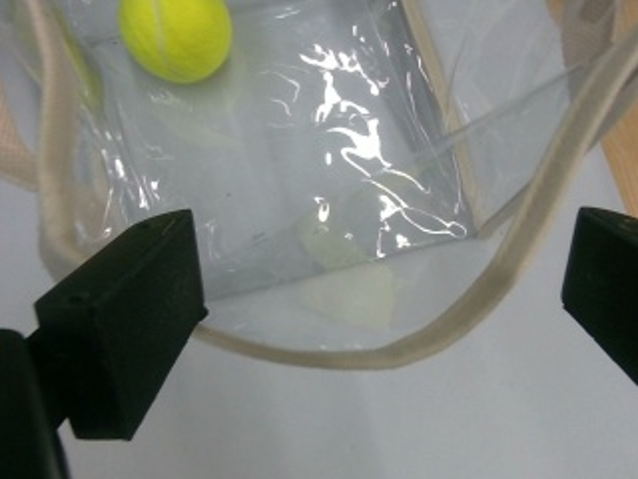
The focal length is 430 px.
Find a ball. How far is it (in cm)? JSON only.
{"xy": [176, 36], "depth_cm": 26.2}
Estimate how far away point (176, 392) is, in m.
0.28
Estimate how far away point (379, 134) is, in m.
0.31
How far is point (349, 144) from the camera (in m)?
0.31
